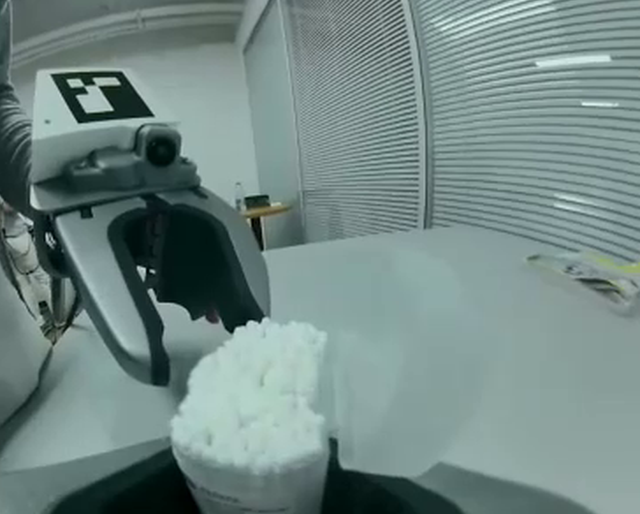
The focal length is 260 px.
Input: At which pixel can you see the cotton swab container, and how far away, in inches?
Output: (254,502), 1.9 inches
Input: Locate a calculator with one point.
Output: I can't find the calculator in this picture.
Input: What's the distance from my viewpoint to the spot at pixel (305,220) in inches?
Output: 80.7 inches, roughly.
